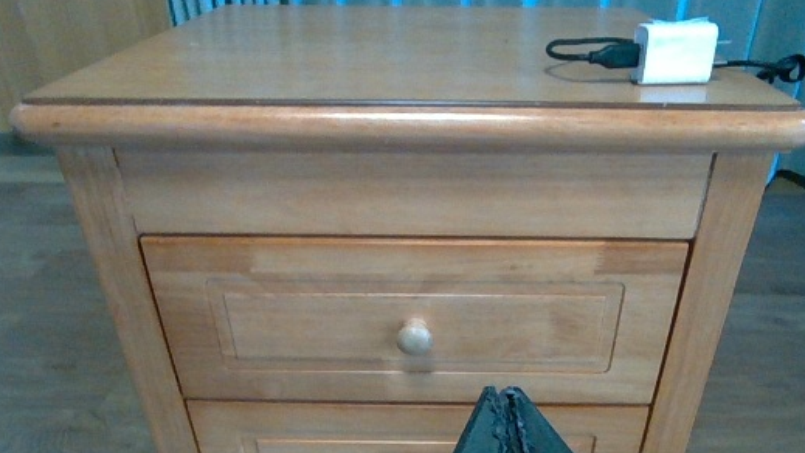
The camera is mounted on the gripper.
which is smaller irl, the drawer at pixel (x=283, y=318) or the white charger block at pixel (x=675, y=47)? The white charger block
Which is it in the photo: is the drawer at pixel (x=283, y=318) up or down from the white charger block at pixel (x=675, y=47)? Down
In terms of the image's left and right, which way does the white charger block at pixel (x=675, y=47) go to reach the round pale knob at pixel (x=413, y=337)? Left
